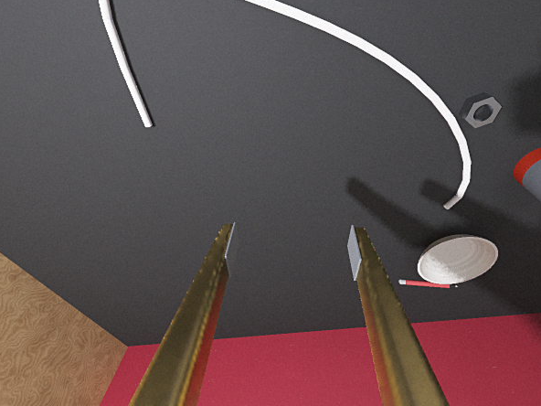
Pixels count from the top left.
The left/right displacement of the bowl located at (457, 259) relative to the tool tip is 0.233 m right.
The left/right displacement of the pen located at (424, 283) relative to the tool tip is 0.204 m right.
The left/right displacement of the nut relative to the tool tip is 0.177 m right.
